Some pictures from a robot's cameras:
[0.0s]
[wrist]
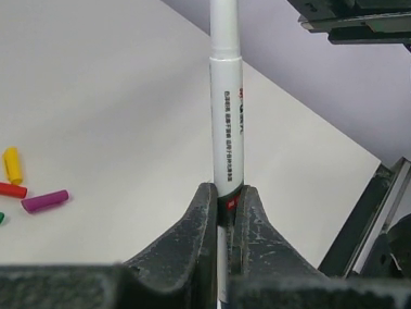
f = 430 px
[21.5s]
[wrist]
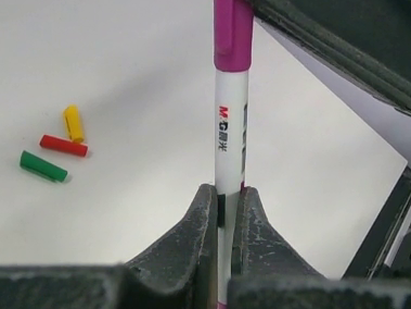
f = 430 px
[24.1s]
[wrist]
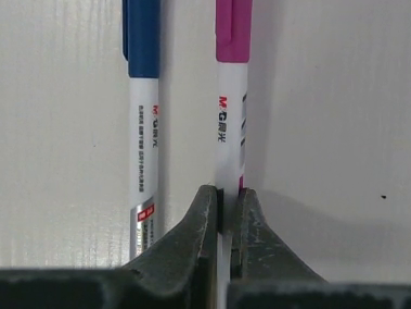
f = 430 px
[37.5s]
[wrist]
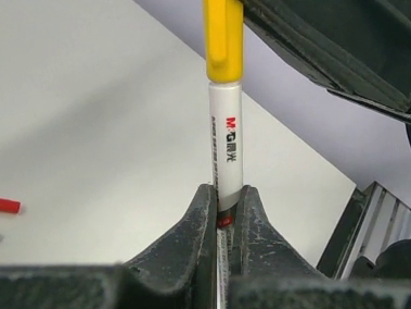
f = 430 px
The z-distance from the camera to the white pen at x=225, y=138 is one hundred thirty millimetres.
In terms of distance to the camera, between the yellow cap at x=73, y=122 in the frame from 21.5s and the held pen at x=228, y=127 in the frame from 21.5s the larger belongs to the yellow cap.
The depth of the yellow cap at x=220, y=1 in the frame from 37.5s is one hundred thirteen millimetres.
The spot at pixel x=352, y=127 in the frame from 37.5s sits six hundred eighty-seven millimetres from the camera.
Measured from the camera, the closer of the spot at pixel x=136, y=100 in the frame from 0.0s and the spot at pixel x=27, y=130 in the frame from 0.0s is the spot at pixel x=27, y=130 in the frame from 0.0s.
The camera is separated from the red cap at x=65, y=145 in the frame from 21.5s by four hundred fifteen millimetres.
